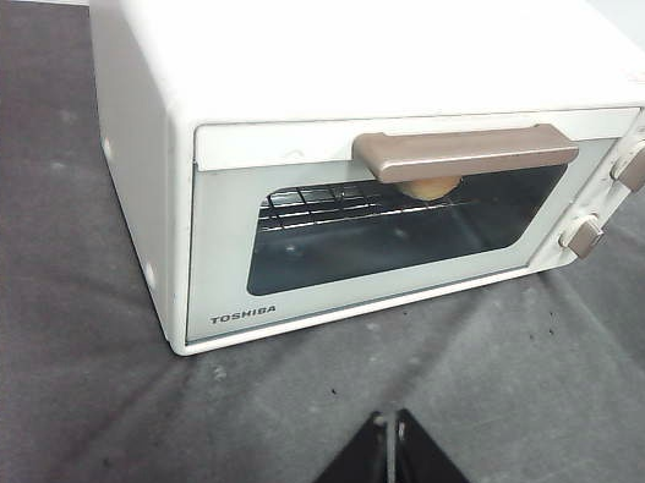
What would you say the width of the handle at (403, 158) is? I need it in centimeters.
About 2.3 cm.
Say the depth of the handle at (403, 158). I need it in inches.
The handle at (403, 158) sits about 10.4 in away.
